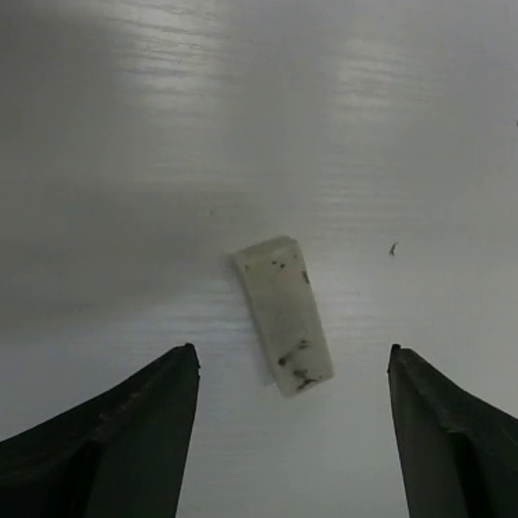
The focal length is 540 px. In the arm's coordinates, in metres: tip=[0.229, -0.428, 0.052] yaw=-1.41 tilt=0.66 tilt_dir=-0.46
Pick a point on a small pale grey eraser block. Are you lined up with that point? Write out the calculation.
Small pale grey eraser block: pixel (283, 315)
Spot straight below the gripper: (254, 318)
Error right in the picture ≈ 0.010 m
Error up in the picture ≈ -0.001 m
Picture right, in the arm's axes = (cos(yaw), sin(yaw)) = (cos(-1.41), sin(-1.41)) = (0.160, -0.987)
Picture up, in the arm's axes = (-sin(yaw), cos(yaw)) = (0.987, 0.160)
Move = error right × picture right + error up × picture up = 0.010 × (0.160, -0.987) + (-0.001) × (0.987, 0.160) = (0.001, -0.010) m
Goal = tip + move = (0.229, -0.428) + (0.001, -0.010) = (0.230, -0.438) m
Distance to move = √(0.001² + (-0.010)²) = 0.010 m
Lined up (within 0.02 m)? 0.010 < 0.02, so yes
